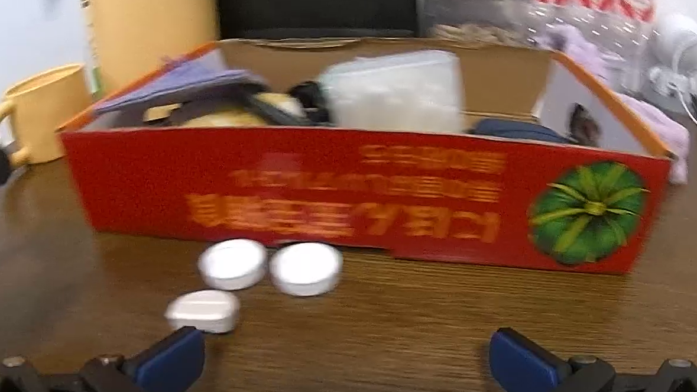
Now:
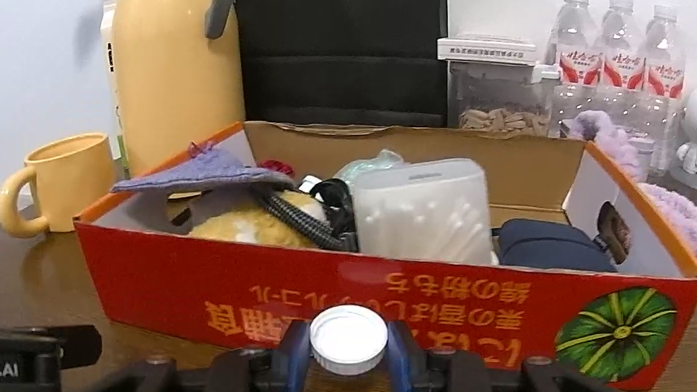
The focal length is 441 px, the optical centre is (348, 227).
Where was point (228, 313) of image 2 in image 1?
[211, 203]
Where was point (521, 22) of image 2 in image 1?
out of view
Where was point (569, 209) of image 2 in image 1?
[540, 117]
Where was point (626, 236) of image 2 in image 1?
[597, 137]
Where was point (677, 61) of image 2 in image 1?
out of view
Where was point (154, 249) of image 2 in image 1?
[138, 145]
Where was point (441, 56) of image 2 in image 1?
out of view
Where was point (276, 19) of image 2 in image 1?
out of view
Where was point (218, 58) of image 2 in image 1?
out of view
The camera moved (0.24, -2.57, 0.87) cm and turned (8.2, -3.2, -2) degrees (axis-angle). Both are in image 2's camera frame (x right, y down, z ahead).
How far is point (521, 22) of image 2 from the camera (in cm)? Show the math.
In image 1: out of view, so can't triangulate
Estimated depth ≈ 49.2 cm
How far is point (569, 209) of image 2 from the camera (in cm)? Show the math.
In image 1: (540, 117)
Lens distortion: too large to triangulate
Estimated depth ≈ 35.4 cm
